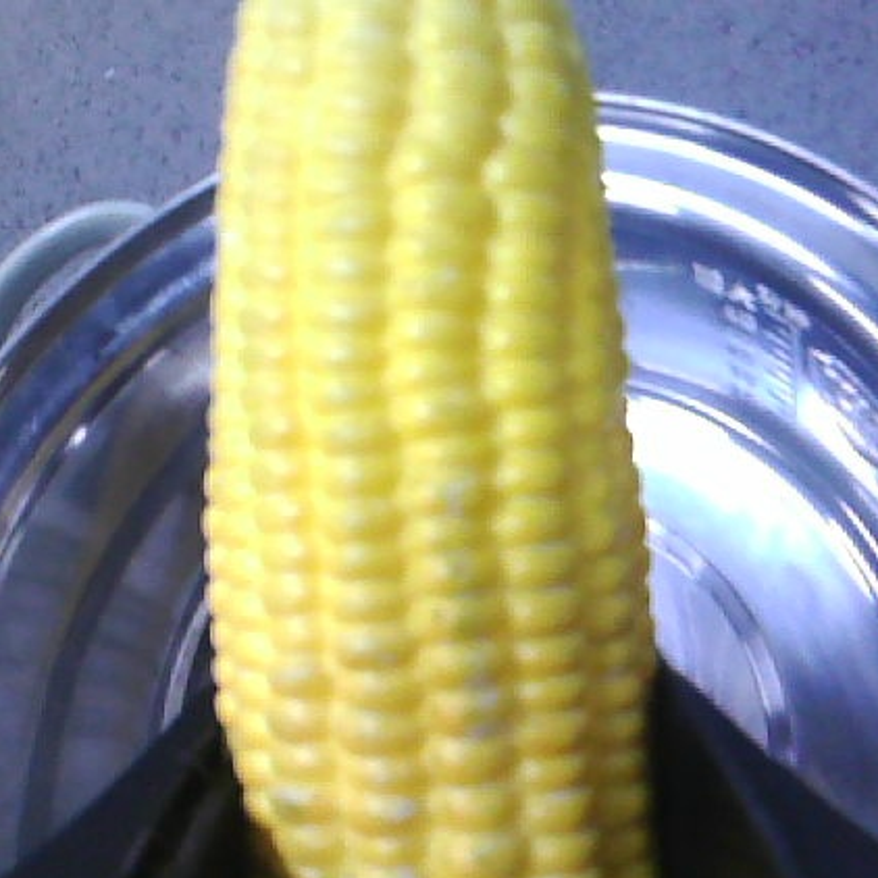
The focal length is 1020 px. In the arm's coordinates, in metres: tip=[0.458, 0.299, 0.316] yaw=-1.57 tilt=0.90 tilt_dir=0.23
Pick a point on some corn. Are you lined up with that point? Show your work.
Corn: pixel (427, 556)
Spot straight below the gripper: (450, 756)
Gap right in the picture ≈ 0.009 m, after correcting for the viewing angle (in raw pixels, the point is left of the landing spot)
Gap up in the picture ≈ 0.007 m
Picture right, in the arm's axes = (cos(yaw), sin(yaw)) = (cos(-1.57), sin(-1.57)) = (0.001, -1.000)
Picture up, in the arm's axes = (-sin(yaw), cos(yaw)) = (1.000, 0.001)
Move = gap right × picture right + gap up × picture up = 0.009 × (0.001, -1.000) + 0.007 × (1.000, 0.001) = (0.007, -0.009) m
New position = tip + move = (0.458, 0.299) + (0.007, -0.009) = (0.465, 0.290) m
Length of the move = √(0.007² + (-0.009)²) = 0.011 m
Lined up (within 0.02 m)? 0.011 < 0.02, so yes
